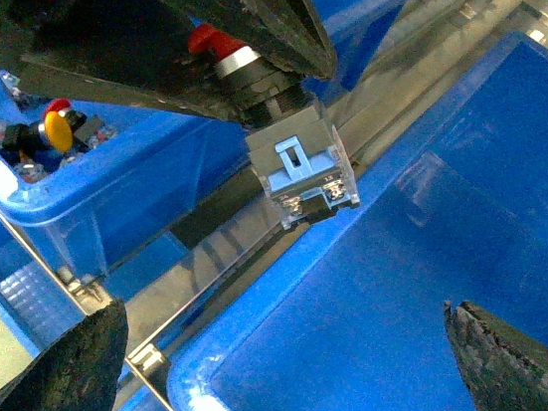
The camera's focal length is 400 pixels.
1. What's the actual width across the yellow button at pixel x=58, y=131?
about 23 millimetres
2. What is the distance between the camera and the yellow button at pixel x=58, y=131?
about 383 millimetres
